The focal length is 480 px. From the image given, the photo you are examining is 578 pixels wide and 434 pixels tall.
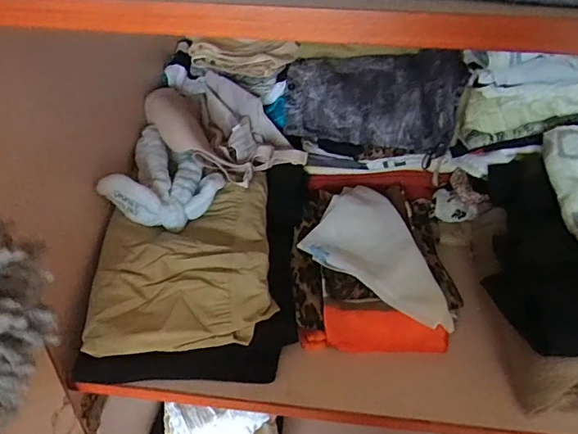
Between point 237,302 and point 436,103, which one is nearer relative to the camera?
point 237,302

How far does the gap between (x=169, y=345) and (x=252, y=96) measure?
16.56 inches

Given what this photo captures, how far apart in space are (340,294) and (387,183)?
27.5cm

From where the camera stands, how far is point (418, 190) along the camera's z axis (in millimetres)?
859

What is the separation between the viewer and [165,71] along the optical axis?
0.820 metres

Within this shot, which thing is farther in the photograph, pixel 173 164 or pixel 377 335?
pixel 173 164

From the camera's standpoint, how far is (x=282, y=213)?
2.466 ft

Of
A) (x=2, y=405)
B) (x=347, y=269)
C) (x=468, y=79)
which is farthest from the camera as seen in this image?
(x=468, y=79)

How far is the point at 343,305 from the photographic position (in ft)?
2.161

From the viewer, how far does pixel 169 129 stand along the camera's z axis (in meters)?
0.686

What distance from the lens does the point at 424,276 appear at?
679mm

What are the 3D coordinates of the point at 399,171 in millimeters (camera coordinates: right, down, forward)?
(196, -81, 859)

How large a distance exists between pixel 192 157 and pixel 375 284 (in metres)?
0.323

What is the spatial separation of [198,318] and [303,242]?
21.5 cm

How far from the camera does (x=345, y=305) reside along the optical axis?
0.660 metres

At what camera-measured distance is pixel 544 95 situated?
0.716 meters

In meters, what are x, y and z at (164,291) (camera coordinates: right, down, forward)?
(-0.150, 0.089, 0.580)

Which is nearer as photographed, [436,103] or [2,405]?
[2,405]

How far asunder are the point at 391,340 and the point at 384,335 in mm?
11

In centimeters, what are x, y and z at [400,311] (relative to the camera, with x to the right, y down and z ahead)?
(14.9, 12.6, 64.2)

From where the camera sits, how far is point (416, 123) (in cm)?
77.8

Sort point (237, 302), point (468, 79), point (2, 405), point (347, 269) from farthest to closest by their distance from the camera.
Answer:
point (468, 79) > point (347, 269) > point (237, 302) > point (2, 405)

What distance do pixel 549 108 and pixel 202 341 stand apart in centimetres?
59.4
